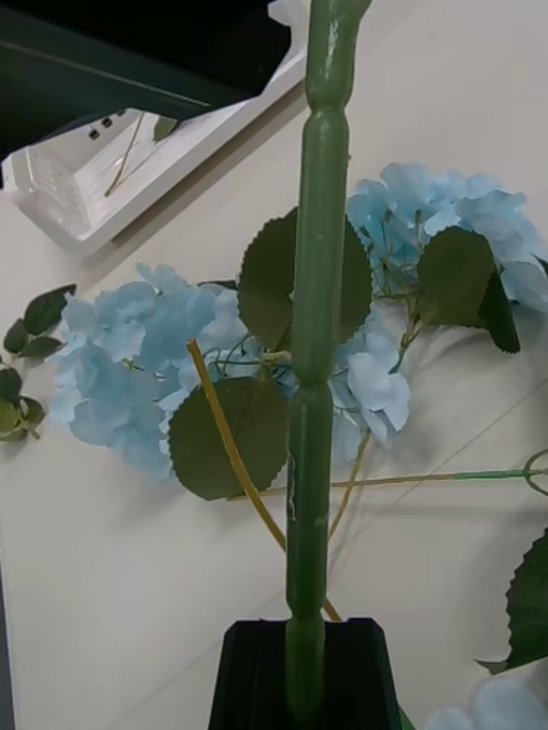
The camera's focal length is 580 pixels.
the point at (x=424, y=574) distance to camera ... 32.0 centimetres
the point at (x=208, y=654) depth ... 36.6 centimetres
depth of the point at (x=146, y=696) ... 37.4 centimetres
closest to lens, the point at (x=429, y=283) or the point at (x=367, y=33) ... The point at (x=429, y=283)
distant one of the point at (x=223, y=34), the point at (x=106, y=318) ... The point at (x=106, y=318)
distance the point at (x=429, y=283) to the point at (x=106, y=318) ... 23.3 centimetres
